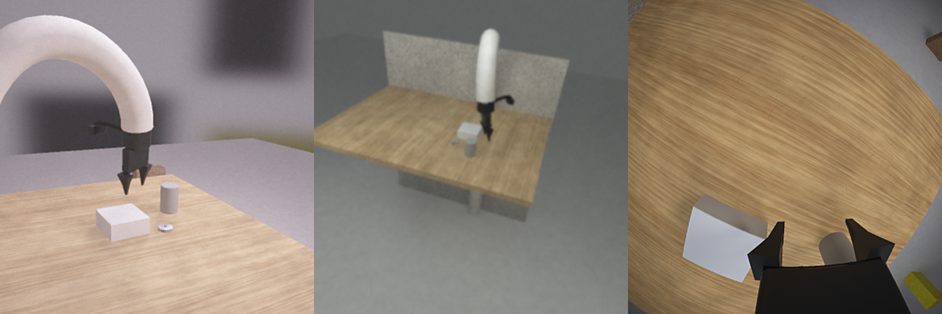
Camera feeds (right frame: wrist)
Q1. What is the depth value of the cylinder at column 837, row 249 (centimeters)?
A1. Relative to the camera, the cylinder at column 837, row 249 sits at a depth of 18.2 cm.

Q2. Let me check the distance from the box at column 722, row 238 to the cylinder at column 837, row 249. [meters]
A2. The real-world distance between the box at column 722, row 238 and the cylinder at column 837, row 249 is approximately 0.142 m.

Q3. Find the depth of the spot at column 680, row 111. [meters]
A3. The spot at column 680, row 111 sits 0.179 m from the camera.

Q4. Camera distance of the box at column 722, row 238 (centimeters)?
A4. In camera coordinates, the box at column 722, row 238 has a depth of 16.8 cm.

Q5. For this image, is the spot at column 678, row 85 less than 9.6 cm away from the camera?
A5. no

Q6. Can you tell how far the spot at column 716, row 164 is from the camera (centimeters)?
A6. In this image, the depth of the spot at column 716, row 164 is roughly 19.3 cm.

